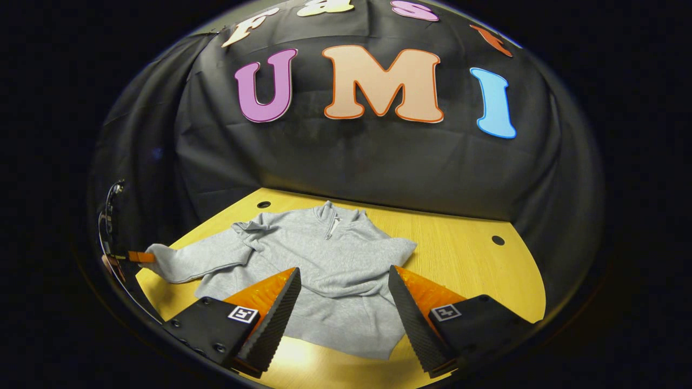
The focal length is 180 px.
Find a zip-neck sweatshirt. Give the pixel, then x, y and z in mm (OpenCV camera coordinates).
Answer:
(330, 270), at (-32, 153, 301)

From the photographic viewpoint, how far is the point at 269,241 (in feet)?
1.27

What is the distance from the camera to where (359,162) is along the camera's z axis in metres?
0.55

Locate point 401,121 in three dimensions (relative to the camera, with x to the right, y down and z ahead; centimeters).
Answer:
(16.4, -26.2, 45.3)

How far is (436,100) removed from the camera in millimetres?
392

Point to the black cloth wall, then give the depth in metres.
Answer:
(378, 162), 0.530 metres

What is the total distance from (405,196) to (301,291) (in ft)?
1.48

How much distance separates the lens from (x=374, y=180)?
562 millimetres

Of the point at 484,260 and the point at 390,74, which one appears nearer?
the point at 484,260

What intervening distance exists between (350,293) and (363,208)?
0.37 m

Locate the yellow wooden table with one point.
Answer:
(465,259)

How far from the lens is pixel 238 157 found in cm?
59.3

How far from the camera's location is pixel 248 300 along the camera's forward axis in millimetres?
79

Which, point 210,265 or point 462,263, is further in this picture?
point 462,263

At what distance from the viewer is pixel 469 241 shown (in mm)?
403

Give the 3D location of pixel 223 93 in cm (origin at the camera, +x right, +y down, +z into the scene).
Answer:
(-46.9, -45.4, 40.5)

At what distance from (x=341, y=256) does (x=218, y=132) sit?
2.284 feet

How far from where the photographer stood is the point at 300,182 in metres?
0.64

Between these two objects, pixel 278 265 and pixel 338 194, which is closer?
pixel 278 265

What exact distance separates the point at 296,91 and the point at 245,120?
233mm
